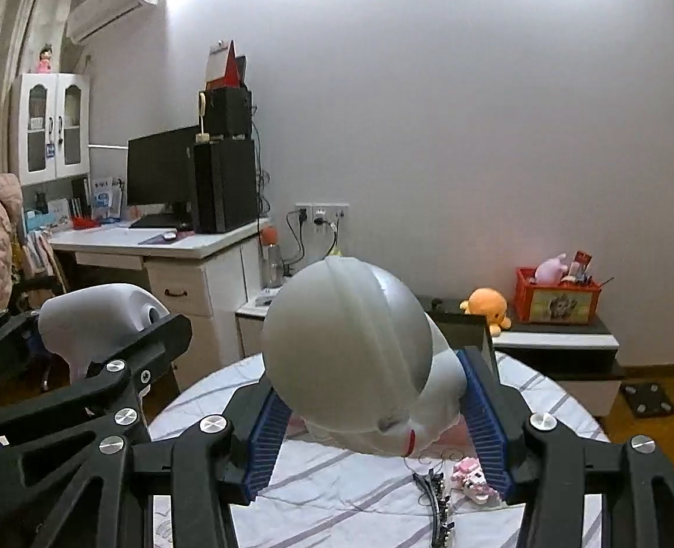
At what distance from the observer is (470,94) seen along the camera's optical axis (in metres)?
1.239

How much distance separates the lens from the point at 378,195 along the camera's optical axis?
4.856 ft

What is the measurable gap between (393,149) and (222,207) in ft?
2.368

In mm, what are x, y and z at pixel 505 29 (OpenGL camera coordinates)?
(659, 998, -1100)

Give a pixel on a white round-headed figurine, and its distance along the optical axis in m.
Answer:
(347, 355), 0.074 m

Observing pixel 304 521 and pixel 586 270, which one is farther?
pixel 586 270

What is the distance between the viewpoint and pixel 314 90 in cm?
141.6

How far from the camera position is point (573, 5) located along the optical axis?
95.7 cm

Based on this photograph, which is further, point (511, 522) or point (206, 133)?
point (206, 133)

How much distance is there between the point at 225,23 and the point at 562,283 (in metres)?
1.943

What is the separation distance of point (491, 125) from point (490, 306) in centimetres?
71.5

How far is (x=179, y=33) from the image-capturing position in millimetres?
1514

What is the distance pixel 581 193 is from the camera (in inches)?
47.84

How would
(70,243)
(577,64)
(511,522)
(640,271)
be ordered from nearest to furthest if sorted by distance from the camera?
(511,522), (577,64), (640,271), (70,243)

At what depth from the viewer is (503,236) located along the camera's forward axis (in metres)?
1.374

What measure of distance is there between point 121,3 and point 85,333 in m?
2.419

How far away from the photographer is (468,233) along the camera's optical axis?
1.414m

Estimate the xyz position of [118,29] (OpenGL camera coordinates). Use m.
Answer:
(-1.476, 1.543, -1.623)

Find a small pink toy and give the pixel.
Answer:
[474, 487]
